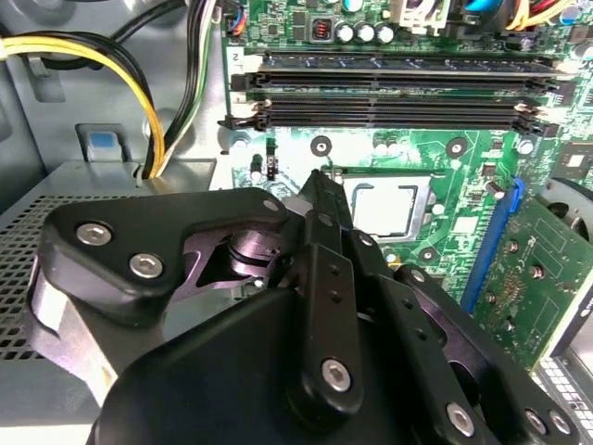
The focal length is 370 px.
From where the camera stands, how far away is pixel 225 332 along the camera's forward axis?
0.232 ft

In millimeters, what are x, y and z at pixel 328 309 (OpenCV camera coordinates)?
(7, 19, 79)

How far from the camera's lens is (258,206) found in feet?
0.371

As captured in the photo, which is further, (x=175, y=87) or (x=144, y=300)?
(x=175, y=87)

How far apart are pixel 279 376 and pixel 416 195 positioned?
17.0cm

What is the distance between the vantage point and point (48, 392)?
0.091 m

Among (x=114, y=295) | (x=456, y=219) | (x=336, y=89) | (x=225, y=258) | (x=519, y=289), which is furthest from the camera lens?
(x=456, y=219)

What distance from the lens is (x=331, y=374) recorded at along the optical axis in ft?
0.207

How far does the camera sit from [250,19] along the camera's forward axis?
6.53 inches

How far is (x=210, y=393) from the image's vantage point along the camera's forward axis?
5.9cm

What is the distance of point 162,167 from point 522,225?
0.652ft

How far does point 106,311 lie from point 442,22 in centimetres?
15.7

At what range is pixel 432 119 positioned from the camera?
0.190 meters

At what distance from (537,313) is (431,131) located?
111 mm

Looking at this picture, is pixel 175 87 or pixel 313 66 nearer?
pixel 313 66

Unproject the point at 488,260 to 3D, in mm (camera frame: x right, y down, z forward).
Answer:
(124, 27, 234)

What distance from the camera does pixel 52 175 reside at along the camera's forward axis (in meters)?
0.191

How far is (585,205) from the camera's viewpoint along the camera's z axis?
0.167 metres

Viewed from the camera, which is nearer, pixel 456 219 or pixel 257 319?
pixel 257 319

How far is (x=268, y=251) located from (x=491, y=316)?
186mm

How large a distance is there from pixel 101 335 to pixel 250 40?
0.489ft

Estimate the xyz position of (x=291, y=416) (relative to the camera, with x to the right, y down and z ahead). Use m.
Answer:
(-0.001, 0.033, 0.061)

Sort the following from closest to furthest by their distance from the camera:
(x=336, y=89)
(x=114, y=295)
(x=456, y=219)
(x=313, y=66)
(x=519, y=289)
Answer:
(x=114, y=295), (x=313, y=66), (x=336, y=89), (x=519, y=289), (x=456, y=219)
